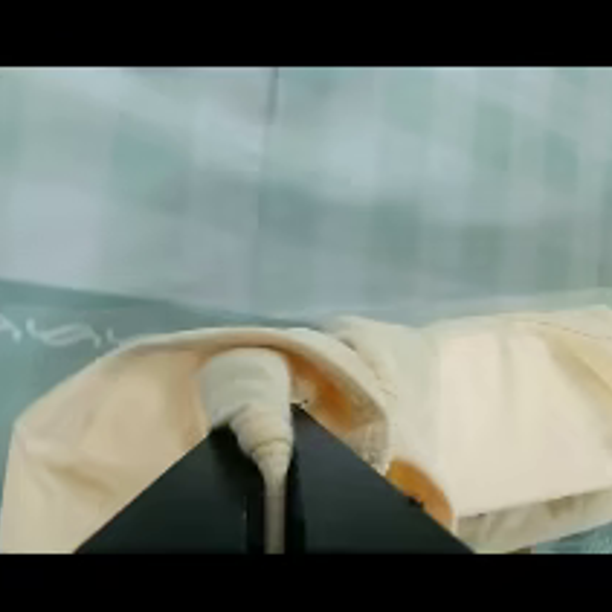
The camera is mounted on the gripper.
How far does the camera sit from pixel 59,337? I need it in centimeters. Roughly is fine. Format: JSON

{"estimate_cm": 30}

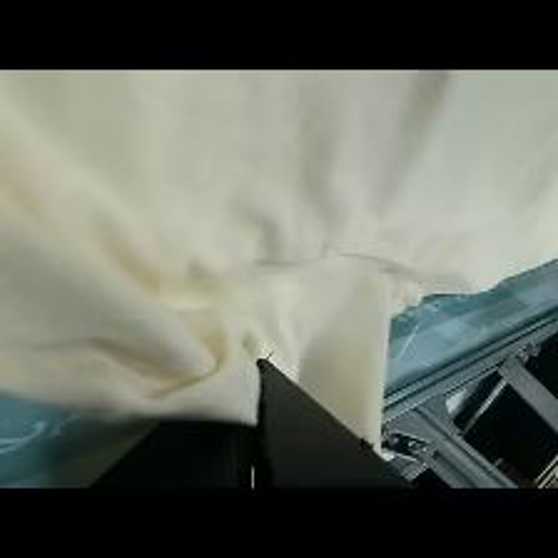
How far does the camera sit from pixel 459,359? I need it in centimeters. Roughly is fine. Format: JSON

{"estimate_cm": 46}

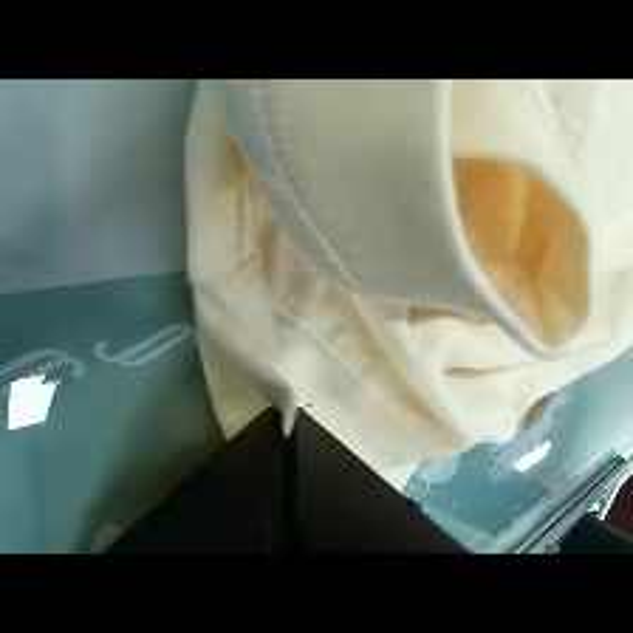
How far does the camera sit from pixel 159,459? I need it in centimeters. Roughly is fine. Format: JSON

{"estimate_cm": 20}

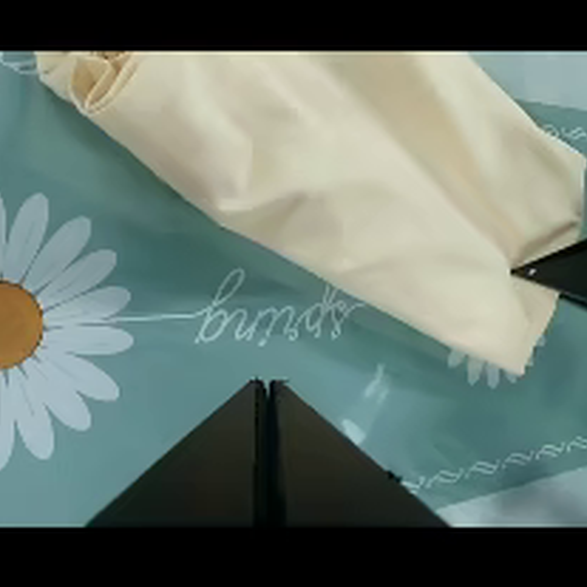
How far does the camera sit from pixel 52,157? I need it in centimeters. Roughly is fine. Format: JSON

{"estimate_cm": 31}

